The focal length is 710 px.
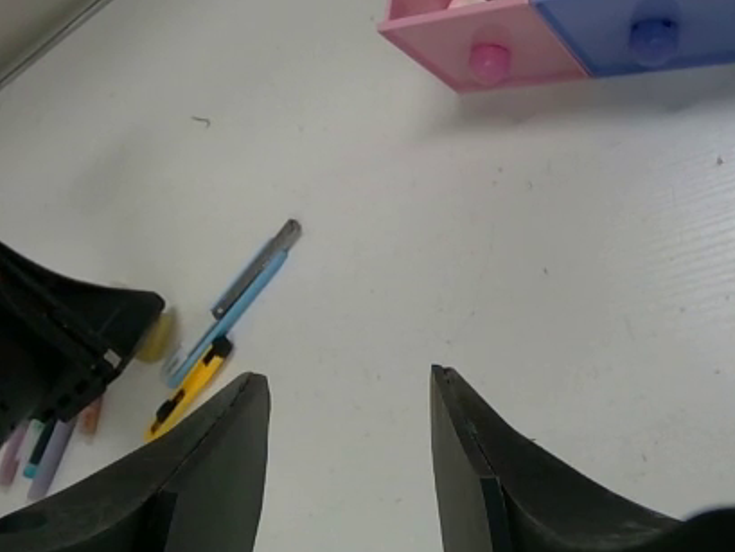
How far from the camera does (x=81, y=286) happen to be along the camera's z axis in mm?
418

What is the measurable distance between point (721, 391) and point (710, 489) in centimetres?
3.9

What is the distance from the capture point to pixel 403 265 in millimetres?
382

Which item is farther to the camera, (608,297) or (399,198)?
(399,198)

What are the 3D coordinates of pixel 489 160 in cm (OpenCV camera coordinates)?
(6.2, -5.8, 36.3)

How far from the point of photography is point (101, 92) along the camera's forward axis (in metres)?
0.597

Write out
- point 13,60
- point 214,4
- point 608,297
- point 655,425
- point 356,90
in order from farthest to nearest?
point 13,60 > point 214,4 > point 356,90 > point 608,297 > point 655,425

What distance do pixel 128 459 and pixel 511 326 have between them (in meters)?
0.263

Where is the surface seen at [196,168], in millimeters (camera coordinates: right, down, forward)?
(-120, -75, 501)

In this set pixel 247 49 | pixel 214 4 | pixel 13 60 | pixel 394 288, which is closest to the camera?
pixel 394 288

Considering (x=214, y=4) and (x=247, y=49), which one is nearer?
(x=247, y=49)

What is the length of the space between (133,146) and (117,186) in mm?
33

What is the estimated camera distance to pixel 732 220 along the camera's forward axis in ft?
0.951

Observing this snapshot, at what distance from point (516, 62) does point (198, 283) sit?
254mm

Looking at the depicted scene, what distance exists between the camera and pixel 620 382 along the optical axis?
11.97 inches

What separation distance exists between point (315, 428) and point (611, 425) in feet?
0.541

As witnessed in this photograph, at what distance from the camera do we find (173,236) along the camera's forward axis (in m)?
0.501

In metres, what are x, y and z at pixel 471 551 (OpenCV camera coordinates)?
(0.012, 0.032, 0.081)

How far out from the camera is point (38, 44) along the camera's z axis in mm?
685

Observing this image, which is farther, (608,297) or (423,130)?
(423,130)

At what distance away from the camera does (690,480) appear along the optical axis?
280 mm

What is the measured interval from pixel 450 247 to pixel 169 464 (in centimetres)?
28.5

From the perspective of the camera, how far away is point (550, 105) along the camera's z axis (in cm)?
34.9
